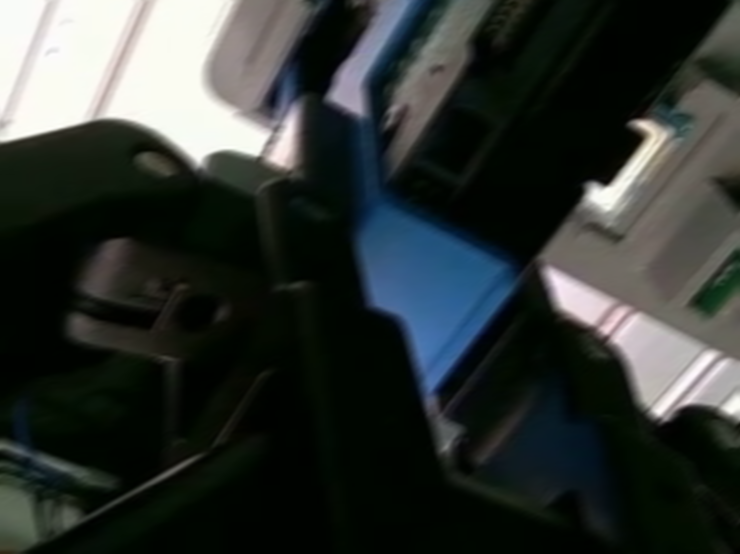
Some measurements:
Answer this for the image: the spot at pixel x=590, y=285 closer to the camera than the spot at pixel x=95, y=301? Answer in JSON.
{"answer": false}
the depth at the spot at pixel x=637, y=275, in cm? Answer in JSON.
{"answer_cm": 29.4}
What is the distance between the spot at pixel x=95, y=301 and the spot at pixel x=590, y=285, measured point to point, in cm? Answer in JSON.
{"answer_cm": 22.2}
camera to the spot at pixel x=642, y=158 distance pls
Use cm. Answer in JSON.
{"answer_cm": 26.3}
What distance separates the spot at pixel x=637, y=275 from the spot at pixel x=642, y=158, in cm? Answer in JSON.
{"answer_cm": 4.6}
